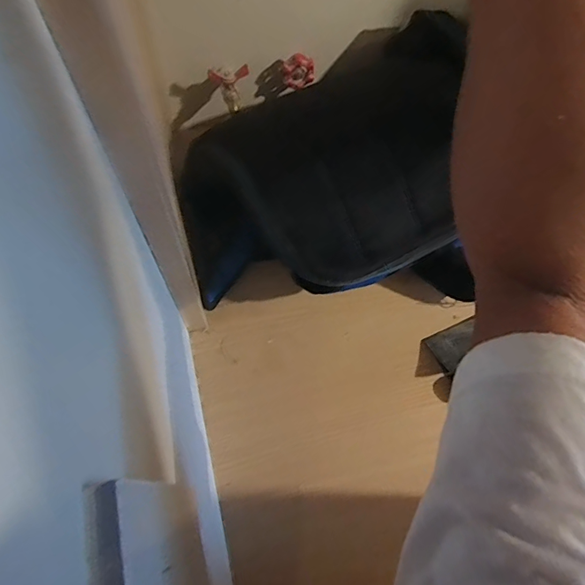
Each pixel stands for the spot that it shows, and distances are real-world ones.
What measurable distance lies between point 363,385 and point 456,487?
335 mm

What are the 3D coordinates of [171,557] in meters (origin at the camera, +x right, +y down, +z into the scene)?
(-0.042, 0.092, 0.147)

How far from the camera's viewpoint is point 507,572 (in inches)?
5.67

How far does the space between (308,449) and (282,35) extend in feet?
1.76

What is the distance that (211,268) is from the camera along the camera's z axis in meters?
0.50

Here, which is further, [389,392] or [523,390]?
[389,392]

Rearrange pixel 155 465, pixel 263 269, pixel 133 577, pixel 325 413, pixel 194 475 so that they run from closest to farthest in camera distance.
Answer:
pixel 133 577, pixel 155 465, pixel 194 475, pixel 325 413, pixel 263 269

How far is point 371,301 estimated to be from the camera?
53.9 centimetres

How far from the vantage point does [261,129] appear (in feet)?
1.73

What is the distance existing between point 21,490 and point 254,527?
382mm

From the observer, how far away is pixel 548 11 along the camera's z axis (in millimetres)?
125

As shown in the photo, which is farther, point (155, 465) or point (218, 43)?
point (218, 43)

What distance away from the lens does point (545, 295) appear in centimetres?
19.0

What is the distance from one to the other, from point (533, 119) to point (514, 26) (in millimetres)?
31

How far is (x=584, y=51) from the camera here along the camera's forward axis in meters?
0.13

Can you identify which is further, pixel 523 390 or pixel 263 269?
pixel 263 269

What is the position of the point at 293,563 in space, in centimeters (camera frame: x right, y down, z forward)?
(0.1, 26.7, 41.6)

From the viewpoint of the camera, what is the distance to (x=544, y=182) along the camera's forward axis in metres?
0.16

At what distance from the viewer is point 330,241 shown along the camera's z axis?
17.02 inches

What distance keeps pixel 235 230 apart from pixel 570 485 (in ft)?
1.44

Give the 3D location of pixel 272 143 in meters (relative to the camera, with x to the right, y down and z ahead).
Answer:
(-0.025, -0.187, 0.534)

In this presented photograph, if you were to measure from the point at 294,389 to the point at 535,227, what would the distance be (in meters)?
0.37

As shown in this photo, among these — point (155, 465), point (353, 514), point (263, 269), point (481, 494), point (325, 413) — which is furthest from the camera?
point (263, 269)
